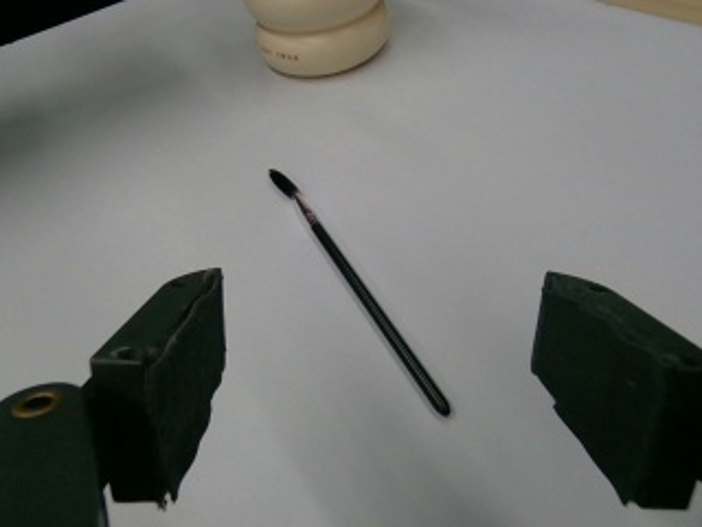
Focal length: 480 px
Prompt: What's the length of the vector from pixel (417, 71) to pixel (564, 444), in cm? Return JSON.
Response: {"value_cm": 26.0}

Prompt: What's the length of the vector from pixel (29, 205) to the thin brush @ (358, 288), in cm? Return JSON.
Response: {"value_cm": 22.7}

Prompt: What's the length of the vector from pixel (450, 293) to pixel (613, 317), in cm? Return JSON.
Response: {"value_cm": 13.1}

Prompt: What's the length of the vector from pixel (183, 174) to pixel (619, 185), in cm? Return JSON.
Response: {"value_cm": 24.5}

